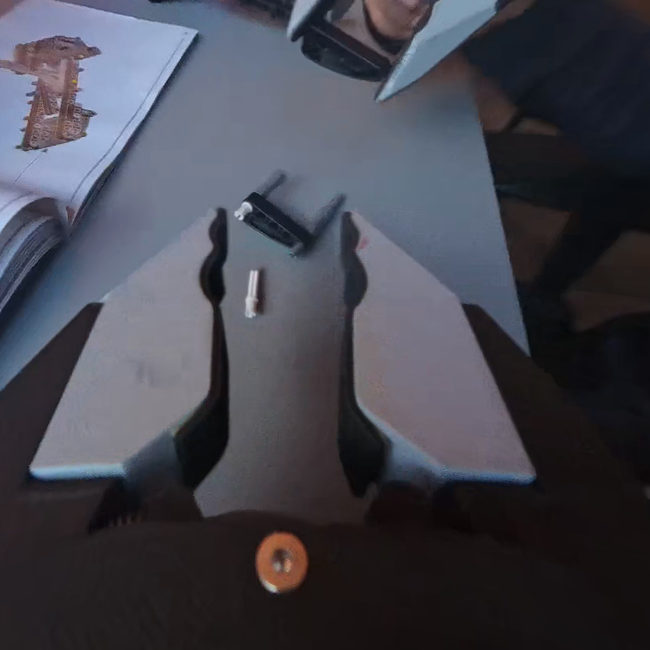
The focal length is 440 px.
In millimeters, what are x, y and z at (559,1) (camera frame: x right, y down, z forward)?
(151, -212, 270)

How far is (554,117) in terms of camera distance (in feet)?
1.073

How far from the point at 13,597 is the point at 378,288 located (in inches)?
3.02

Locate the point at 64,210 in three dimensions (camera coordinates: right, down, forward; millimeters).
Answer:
(-118, -53, 182)

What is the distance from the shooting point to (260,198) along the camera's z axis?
20.8 centimetres

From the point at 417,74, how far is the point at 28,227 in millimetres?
173

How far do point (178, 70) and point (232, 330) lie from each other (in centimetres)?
19.5

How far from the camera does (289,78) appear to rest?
0.282 meters

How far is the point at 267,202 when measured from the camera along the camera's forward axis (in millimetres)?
208

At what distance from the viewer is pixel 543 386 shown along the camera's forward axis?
8.2 centimetres

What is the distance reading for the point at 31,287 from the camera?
17.9cm

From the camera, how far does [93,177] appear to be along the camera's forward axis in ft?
0.667

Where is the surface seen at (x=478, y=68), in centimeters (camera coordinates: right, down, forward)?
(12.0, -20.5, 33.0)

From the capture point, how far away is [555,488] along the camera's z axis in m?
0.069

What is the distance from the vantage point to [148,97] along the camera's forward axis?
243 mm
